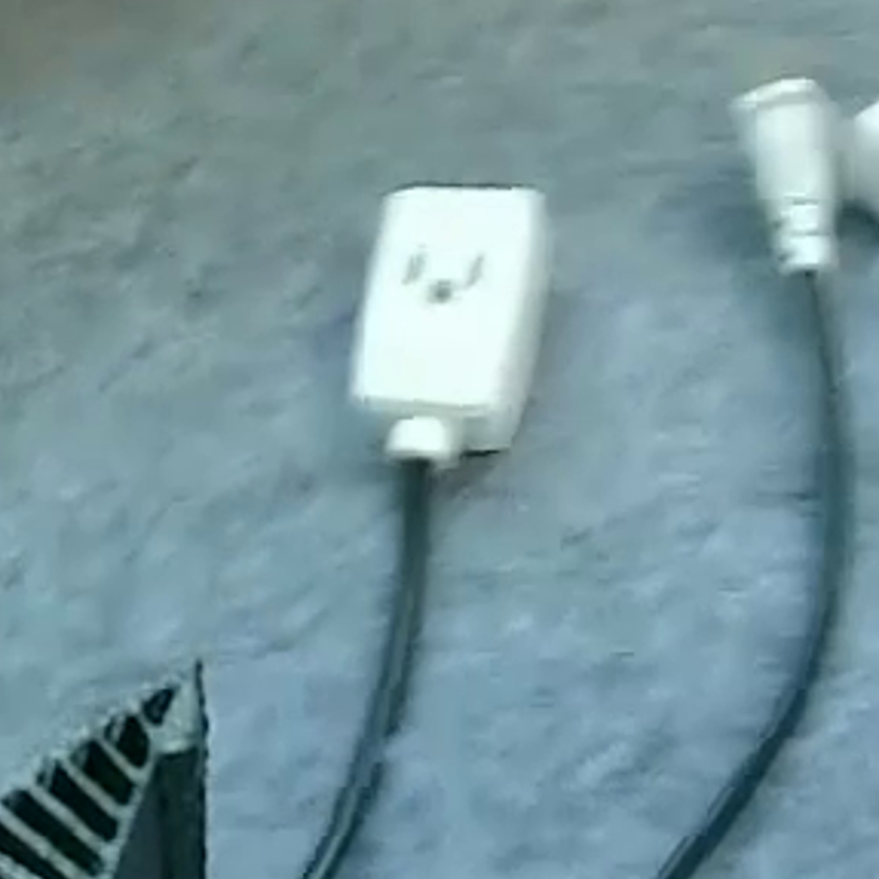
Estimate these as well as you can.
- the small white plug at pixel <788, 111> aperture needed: 1.5 cm
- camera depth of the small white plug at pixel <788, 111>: 26.0 cm
